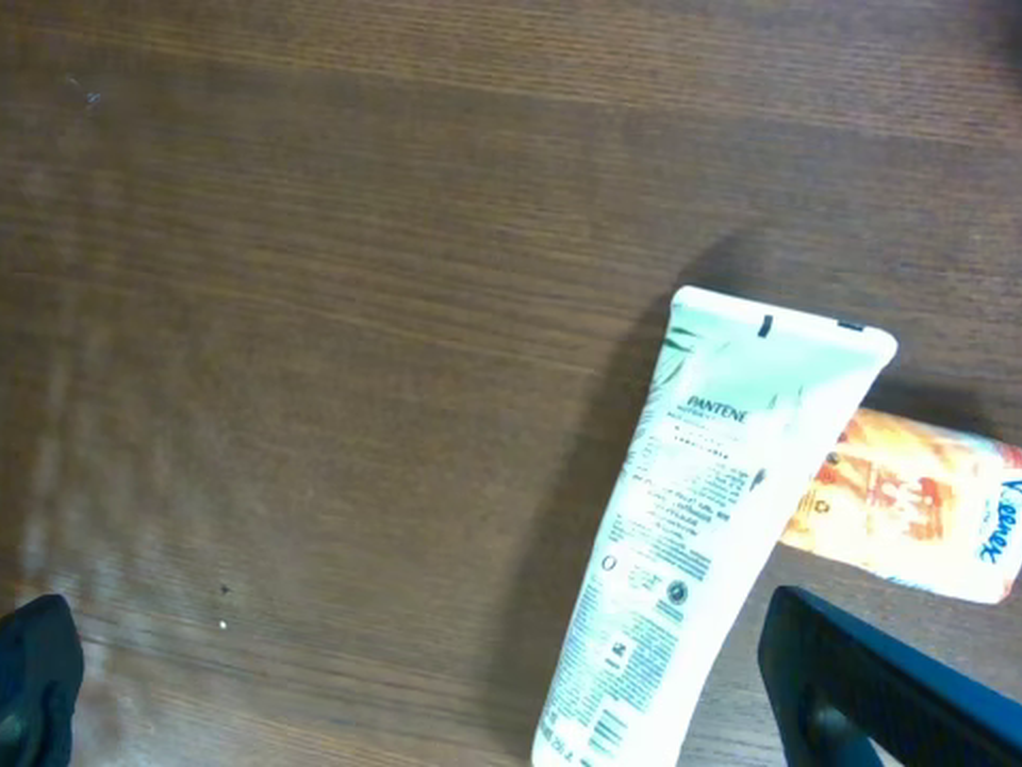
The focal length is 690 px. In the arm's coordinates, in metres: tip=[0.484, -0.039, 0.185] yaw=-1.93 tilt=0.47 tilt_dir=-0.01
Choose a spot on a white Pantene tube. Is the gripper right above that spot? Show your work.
White Pantene tube: pixel (767, 369)
Going straight down, the gripper lands at: (502, 458)
Gap right in the image ≈ 0.091 m
Gap up in the image ≈ 0.037 m
Image right, in the arm's axes = (cos(yaw), sin(yaw)) = (cos(-1.93), sin(-1.93)) = (-0.352, -0.936)
Image up, in the arm's axes = (-sin(yaw), cos(yaw)) = (0.936, -0.352)
Move = gap right × image right + gap up × image up = 0.091 × (-0.352, -0.936) + 0.037 × (0.936, -0.352) = (0.003, -0.098) m
Goal = tip + move = (0.484, -0.039) + (0.003, -0.098) = (0.487, -0.137) m
Length of the move = √(0.003² + (-0.098)²) = 0.098 m
Lined up (within 0.02 m)? 0.098 ≥ 0.02, so no
